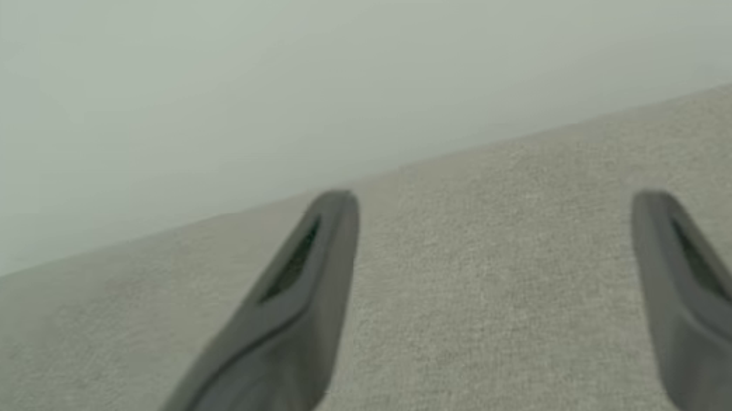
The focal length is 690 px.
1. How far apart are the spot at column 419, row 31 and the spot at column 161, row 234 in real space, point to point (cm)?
Around 29.2 centimetres.
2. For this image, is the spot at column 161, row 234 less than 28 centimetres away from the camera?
nope
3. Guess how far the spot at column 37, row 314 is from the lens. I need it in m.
Looks like 0.552 metres.
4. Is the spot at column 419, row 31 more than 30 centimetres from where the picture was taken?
yep
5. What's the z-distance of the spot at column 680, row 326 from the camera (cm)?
The depth is 7.7 centimetres.
